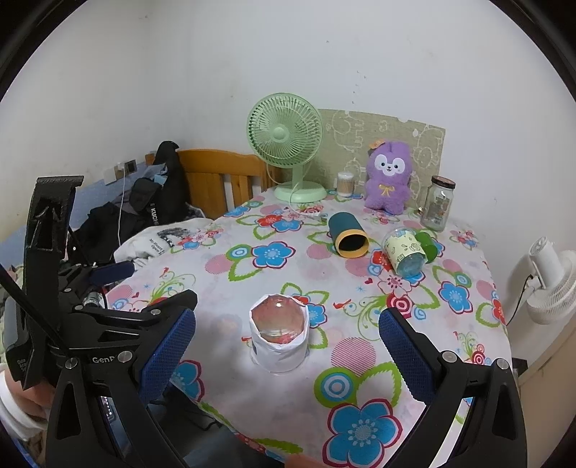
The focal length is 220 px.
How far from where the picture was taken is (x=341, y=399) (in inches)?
7.88

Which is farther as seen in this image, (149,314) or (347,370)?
(347,370)

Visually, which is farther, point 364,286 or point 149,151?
point 149,151

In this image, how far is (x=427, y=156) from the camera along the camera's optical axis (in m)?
0.548

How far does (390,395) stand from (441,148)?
0.672m

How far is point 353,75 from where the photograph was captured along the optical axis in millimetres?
523

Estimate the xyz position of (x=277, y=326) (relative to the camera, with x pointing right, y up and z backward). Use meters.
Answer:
(-0.010, -0.085, -0.225)

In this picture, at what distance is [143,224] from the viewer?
2.830 ft

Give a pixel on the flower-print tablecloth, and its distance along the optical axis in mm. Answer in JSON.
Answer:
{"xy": [360, 273], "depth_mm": 385}

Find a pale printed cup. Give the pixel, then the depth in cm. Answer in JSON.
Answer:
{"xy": [403, 253], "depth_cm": 34.7}

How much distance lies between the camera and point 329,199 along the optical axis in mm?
689

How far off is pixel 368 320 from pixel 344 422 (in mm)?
154

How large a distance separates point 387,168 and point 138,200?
1102 mm

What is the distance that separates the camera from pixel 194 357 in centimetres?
24.7

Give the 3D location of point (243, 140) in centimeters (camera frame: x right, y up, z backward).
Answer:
(-18.2, 44.0, -83.5)

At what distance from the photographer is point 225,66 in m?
0.677

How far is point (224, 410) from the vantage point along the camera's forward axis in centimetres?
19.0

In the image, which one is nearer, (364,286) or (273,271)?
(364,286)

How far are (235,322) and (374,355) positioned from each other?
0.652 ft
